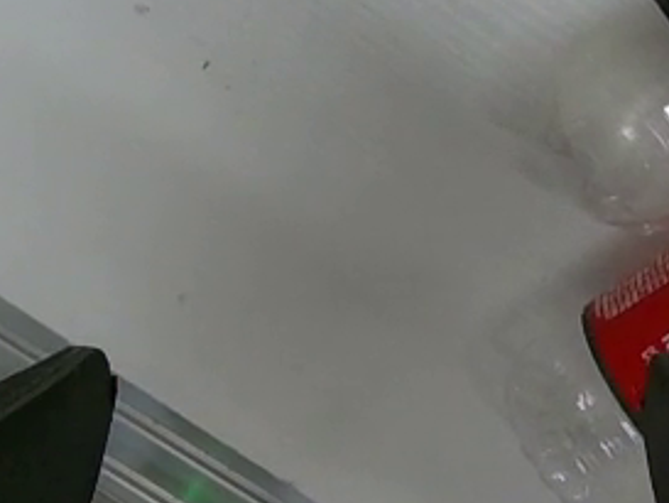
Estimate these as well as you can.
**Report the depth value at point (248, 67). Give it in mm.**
The depth is 327 millimeters.

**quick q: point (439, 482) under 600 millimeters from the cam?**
yes

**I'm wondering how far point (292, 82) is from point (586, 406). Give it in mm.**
Somewhere around 142 millimeters.

